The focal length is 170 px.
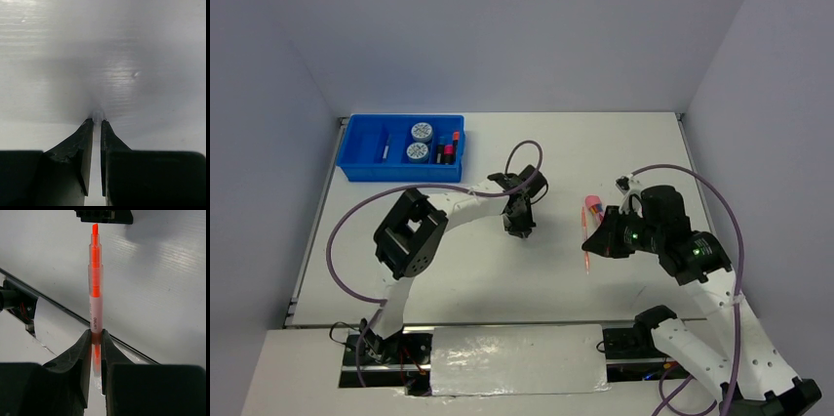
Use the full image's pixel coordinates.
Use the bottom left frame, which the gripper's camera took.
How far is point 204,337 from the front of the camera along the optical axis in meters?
0.275

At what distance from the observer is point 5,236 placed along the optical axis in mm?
581

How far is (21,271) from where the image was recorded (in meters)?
0.551

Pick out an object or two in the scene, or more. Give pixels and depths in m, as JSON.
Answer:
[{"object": "orange pen", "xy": [94, 292], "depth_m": 0.116}]

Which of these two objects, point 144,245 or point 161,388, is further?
point 144,245

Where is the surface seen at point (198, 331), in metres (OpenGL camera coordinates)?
(0.160, -0.032, -0.279)

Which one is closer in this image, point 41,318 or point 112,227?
point 112,227

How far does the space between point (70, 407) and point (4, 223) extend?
2.284ft

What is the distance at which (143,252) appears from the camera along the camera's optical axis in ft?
1.028

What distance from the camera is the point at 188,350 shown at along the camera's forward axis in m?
0.293

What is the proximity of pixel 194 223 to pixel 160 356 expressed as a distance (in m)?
0.237

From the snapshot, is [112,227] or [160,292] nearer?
[160,292]

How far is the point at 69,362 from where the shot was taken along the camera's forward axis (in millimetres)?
77

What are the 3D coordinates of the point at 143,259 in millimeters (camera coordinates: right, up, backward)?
(75, 101, -315)

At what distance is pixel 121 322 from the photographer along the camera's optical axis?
0.362 metres

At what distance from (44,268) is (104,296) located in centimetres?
22.4

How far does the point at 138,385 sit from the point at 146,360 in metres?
0.328

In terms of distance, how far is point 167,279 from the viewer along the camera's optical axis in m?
0.295
